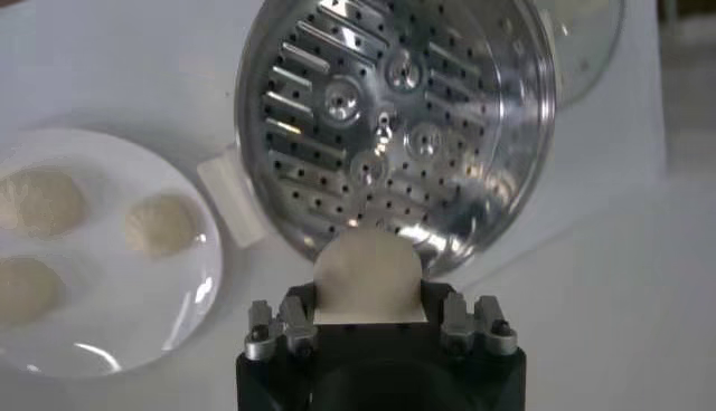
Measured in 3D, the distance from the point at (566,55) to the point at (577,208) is 28 centimeters.
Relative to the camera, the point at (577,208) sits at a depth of 69 centimeters.
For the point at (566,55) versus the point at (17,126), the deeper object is the point at (566,55).
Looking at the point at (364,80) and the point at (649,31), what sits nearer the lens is the point at (364,80).
